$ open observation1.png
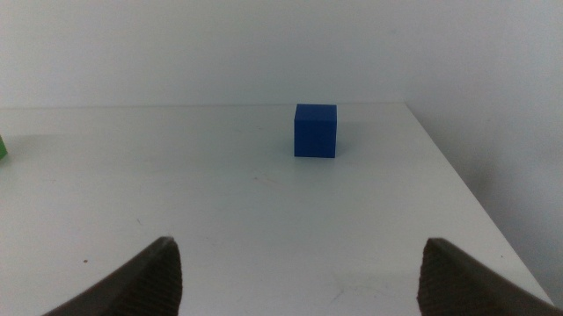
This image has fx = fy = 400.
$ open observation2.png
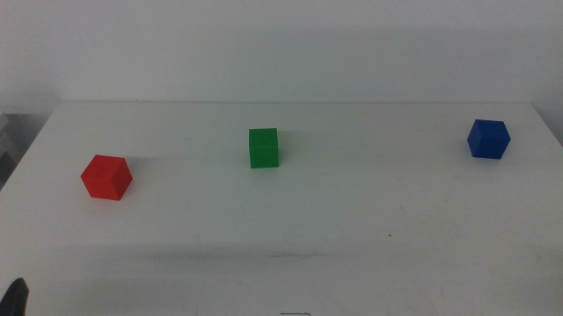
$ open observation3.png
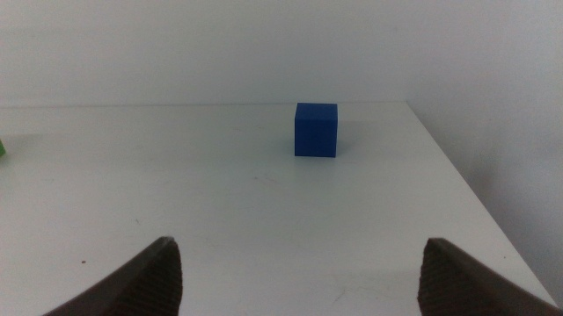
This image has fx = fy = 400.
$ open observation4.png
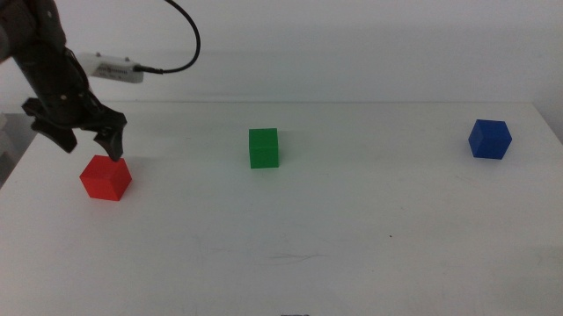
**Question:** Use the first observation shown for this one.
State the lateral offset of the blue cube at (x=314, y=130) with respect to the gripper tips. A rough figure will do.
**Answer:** Right: 0.03 metres

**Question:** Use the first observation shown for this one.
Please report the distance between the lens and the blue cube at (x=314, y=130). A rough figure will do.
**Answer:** 0.47 metres

